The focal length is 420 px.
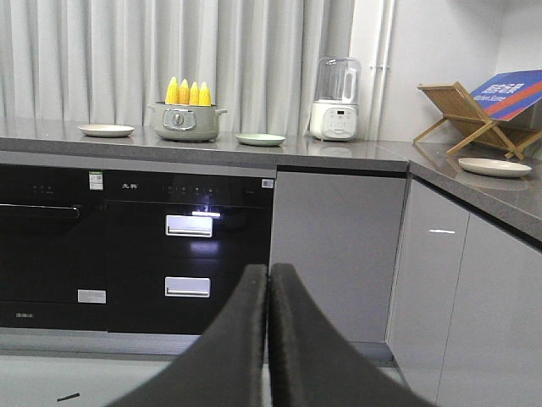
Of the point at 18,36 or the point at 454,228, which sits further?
the point at 18,36

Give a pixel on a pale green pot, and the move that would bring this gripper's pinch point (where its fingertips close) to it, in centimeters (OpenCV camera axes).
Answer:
(187, 121), offset (-29.8, -27.5, 139.3)

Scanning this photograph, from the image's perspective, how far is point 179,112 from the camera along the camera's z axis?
4.932ft

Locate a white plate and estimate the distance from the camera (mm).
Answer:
(106,131), 1524 mm

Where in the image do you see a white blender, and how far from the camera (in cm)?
(336, 102), 185.9 cm

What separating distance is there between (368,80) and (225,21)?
28.21 inches

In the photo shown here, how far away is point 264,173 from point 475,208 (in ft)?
2.206

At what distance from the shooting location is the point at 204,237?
5.014 ft

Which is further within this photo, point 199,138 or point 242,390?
point 199,138

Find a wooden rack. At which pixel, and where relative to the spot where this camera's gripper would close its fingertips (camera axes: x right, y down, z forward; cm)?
[461,114], offset (78.5, -34.2, 164.5)

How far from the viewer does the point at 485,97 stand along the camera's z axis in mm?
1842

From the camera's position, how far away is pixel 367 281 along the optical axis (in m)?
1.589

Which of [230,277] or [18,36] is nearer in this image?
[230,277]

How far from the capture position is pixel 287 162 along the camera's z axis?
145.4 cm

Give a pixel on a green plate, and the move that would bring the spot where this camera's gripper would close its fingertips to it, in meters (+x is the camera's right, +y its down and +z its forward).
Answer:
(260, 140), offset (-0.040, -0.216, 1.448)

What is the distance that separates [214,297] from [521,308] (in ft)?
3.402

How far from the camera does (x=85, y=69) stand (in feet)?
6.506

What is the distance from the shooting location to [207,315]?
5.283 ft

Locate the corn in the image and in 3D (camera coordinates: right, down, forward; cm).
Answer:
[187,92], at (-32.9, -38.5, 167.8)

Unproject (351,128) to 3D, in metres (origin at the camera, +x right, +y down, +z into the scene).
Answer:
(0.352, -0.272, 1.861)

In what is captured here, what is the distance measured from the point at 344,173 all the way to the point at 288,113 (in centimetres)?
65.9

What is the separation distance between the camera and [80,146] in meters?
1.419

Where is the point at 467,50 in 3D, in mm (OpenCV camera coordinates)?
(909, -651, 1993)
